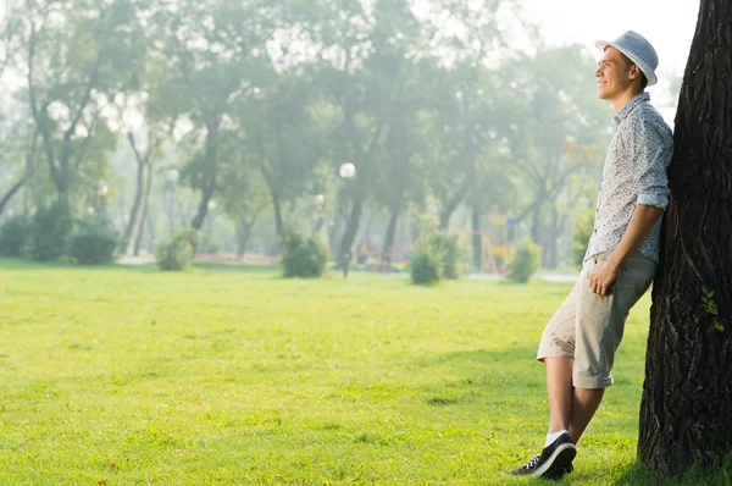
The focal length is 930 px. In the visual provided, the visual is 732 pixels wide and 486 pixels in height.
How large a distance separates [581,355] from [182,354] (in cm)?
718

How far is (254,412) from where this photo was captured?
7.14 meters

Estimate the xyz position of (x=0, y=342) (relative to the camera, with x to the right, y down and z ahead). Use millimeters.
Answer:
(-4627, 1259, 11719)

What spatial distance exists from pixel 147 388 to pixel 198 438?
2.74 m

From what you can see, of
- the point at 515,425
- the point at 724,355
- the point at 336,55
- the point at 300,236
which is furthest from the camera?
the point at 336,55

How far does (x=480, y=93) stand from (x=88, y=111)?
72.8 feet

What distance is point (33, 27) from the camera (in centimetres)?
4550

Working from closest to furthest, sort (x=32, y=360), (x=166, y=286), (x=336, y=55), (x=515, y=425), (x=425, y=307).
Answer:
(x=515, y=425)
(x=32, y=360)
(x=425, y=307)
(x=166, y=286)
(x=336, y=55)

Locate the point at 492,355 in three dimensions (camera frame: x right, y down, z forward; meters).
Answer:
(1.53, 1.37, 11.20)

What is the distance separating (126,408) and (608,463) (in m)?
3.93

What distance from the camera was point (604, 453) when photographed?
5.35 m

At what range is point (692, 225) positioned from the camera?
175 inches

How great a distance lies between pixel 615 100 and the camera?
15.1 ft

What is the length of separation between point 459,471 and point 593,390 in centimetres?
85

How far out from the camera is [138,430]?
6223mm

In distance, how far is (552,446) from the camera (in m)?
4.61

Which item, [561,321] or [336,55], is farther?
[336,55]

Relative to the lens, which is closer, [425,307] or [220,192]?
[425,307]

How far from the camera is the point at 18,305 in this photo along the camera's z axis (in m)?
16.6

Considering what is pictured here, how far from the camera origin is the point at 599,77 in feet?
15.4

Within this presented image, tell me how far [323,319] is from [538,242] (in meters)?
50.4

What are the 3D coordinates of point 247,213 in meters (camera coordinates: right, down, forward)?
(-7.25, -1.82, 56.41)

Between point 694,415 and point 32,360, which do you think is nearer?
point 694,415
